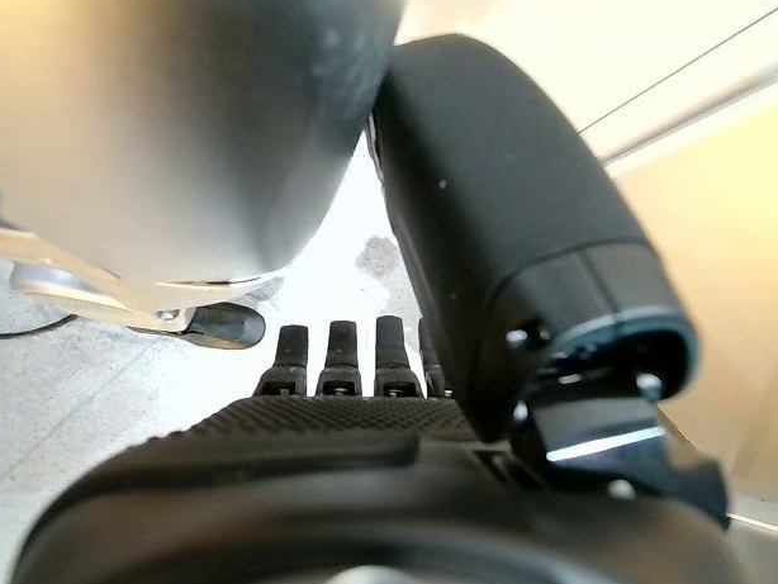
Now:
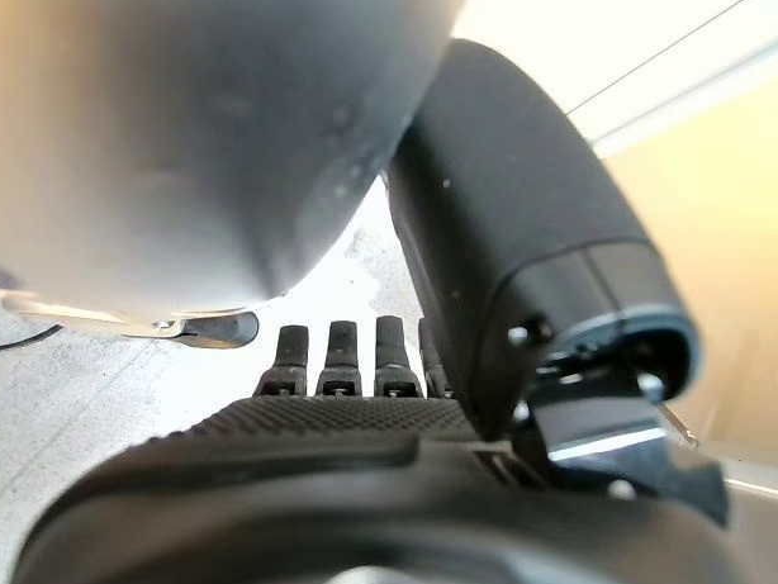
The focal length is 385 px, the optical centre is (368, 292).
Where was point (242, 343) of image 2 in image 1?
[248, 345]
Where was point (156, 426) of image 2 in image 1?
[157, 423]
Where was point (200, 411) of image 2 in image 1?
[202, 411]
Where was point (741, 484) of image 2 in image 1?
[765, 525]
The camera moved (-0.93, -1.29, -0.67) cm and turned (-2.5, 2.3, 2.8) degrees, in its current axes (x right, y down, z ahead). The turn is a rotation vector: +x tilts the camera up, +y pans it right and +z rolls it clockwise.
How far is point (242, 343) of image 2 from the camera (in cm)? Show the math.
In image 1: (248, 345)
Lens distortion: small
With the camera's turn undone = (248, 345) rotated by (2.5, -2.3, -2.8) degrees = (234, 335)
Disparity in x = 234 - 242 = -8 px, too small to triangulate
Estimated depth: about 54.2 cm
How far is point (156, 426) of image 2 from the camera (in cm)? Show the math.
In image 1: (157, 423)
Lens distortion: small
With the camera's turn undone = (157, 423) rotated by (2.5, -2.3, -2.8) degrees = (146, 418)
Disparity in x = 146 - 156 = -10 px
Pixels from centre = 146 - 368 = -222 px
Depth = (focal length * move right - pixels from centre * move ahead) / disparity = (385 * (-0.93) - (-222) * (-0.67)) / (-10) = (-358.05 - 148.74) / (-10) = -506.79 / (-10) = 50.7 cm
